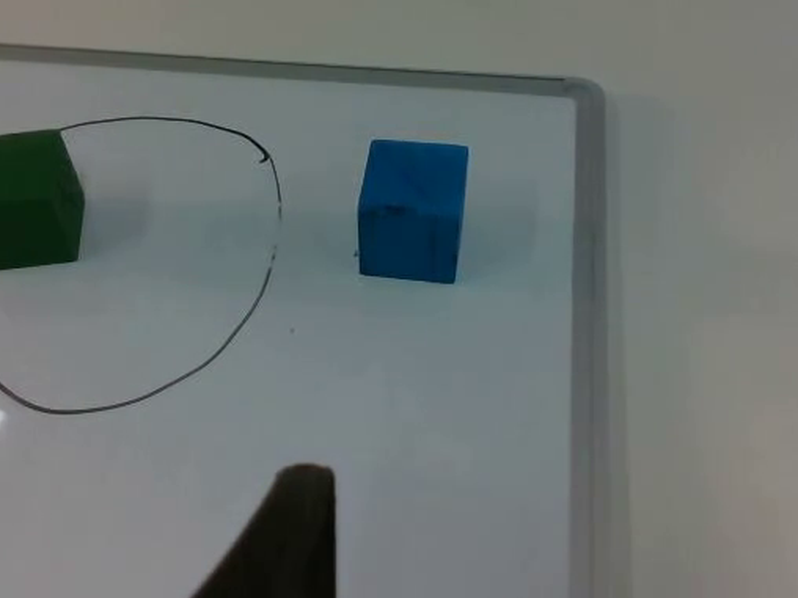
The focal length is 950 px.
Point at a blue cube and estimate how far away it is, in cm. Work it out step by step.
Position in the image: (412, 209)
Edge pixels: (404, 278), (417, 144)
Apparent size = √((417 - 404)² + (278 - 144)²) = 135 px
Actual size ≈ 6.7 cm
Distance = focal length × actual size / apparent size = 950 × 6.7 / 135 = 47.1 cm
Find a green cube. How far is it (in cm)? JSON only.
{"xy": [16, 200], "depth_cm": 45.7}
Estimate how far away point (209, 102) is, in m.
0.58
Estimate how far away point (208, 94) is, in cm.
58.3
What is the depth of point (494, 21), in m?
0.63
